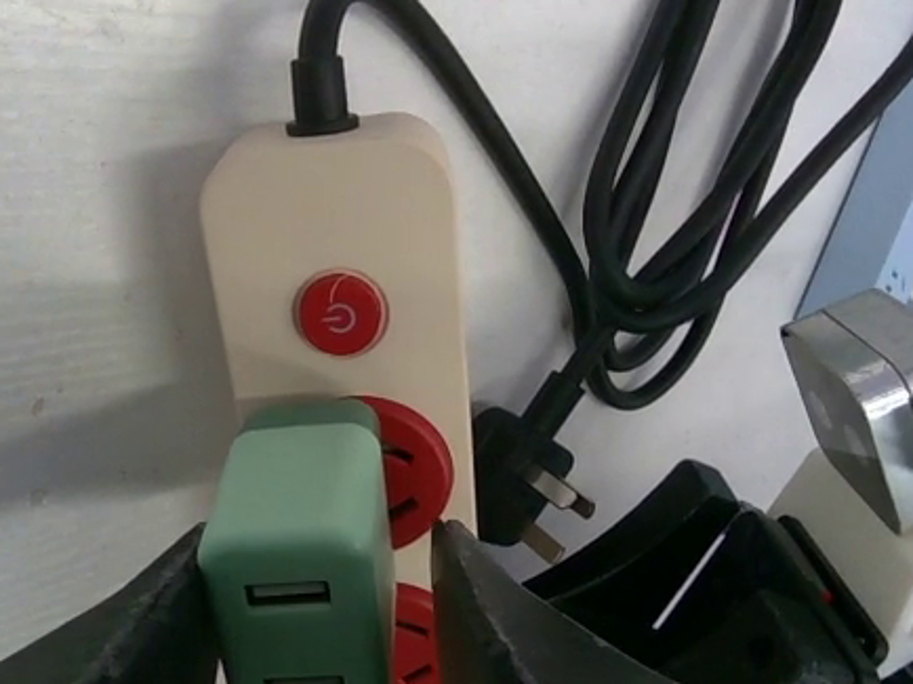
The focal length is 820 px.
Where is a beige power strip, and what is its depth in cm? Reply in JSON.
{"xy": [333, 228], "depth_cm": 14.0}
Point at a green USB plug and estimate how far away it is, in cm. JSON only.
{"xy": [295, 550], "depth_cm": 11.5}
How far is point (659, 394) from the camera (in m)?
0.286
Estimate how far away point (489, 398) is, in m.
0.243
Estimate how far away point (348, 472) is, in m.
0.128
